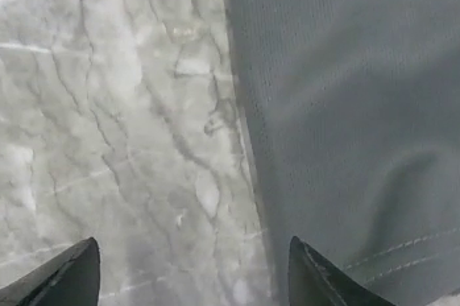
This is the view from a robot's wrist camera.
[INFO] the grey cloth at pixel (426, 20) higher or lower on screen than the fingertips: higher
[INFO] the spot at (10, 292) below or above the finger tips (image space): below
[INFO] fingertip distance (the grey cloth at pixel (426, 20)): 11.1 cm
